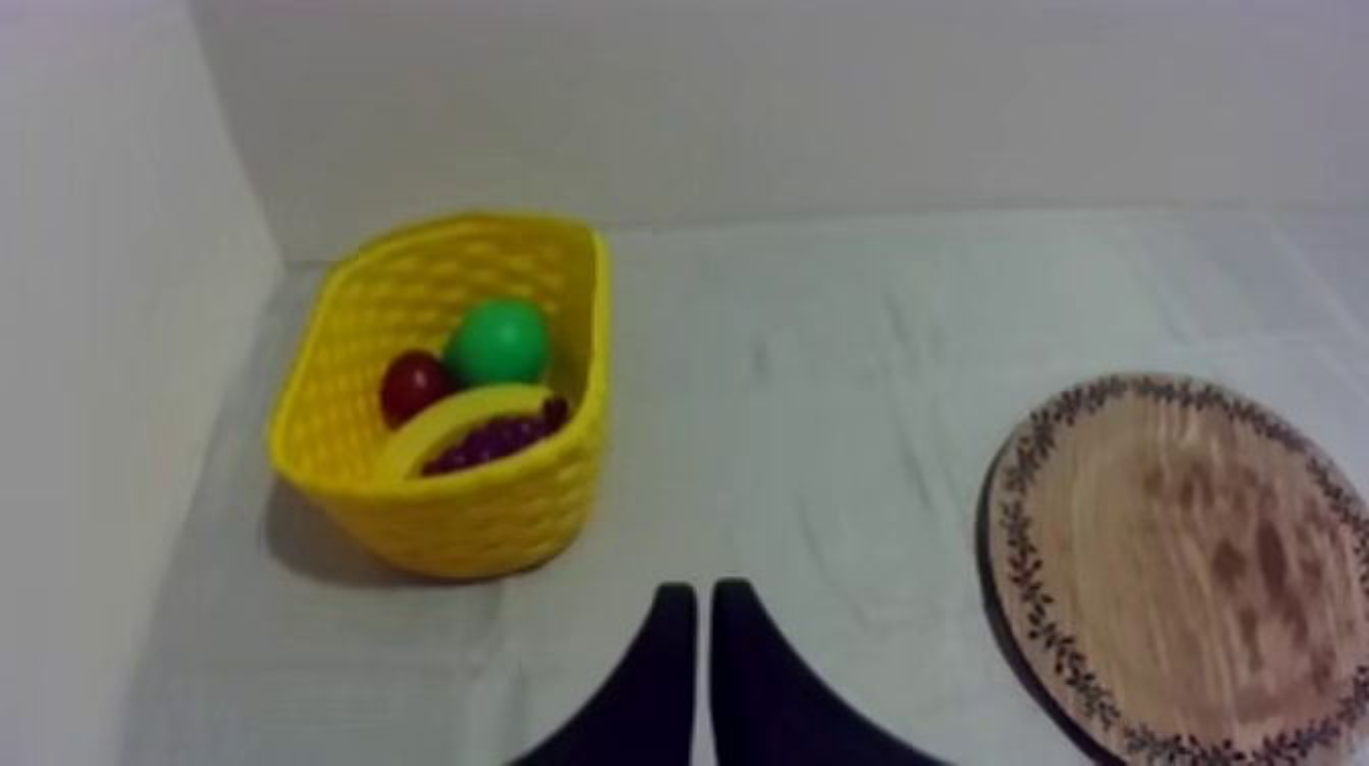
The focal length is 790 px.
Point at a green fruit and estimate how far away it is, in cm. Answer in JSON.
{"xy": [496, 351], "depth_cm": 47.1}
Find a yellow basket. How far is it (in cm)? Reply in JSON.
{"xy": [477, 522], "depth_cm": 36.0}
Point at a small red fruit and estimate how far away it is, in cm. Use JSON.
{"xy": [416, 384], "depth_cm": 46.7}
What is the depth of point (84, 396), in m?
0.362
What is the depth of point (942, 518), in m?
0.431
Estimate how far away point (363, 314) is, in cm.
46.7
